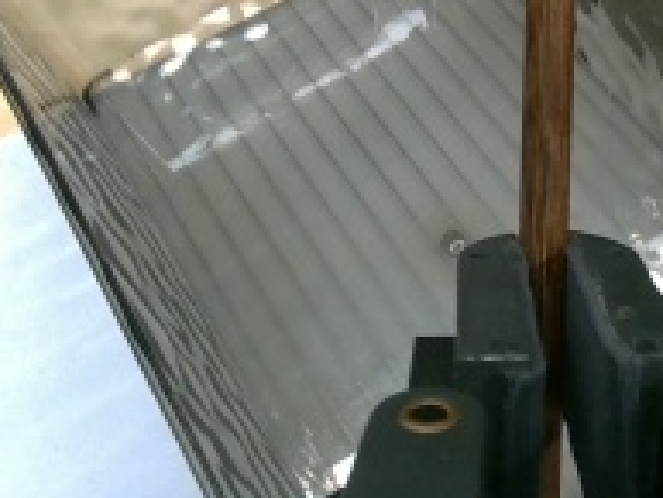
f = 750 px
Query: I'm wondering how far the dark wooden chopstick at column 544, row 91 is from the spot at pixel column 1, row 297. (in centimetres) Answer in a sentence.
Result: The vector from the spot at pixel column 1, row 297 to the dark wooden chopstick at column 544, row 91 has a length of 21.1 cm.
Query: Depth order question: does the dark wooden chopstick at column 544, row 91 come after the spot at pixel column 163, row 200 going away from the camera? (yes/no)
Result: No
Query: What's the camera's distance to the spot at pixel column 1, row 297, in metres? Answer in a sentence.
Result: The camera sees the spot at pixel column 1, row 297 at a depth of 0.253 m.
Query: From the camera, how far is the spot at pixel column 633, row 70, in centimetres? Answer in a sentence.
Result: In camera coordinates, the spot at pixel column 633, row 70 has a depth of 22.0 cm.
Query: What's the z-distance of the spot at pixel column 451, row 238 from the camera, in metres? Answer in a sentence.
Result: Relative to the camera, the spot at pixel column 451, row 238 sits at a depth of 0.227 m.
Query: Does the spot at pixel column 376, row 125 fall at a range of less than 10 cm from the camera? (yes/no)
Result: No
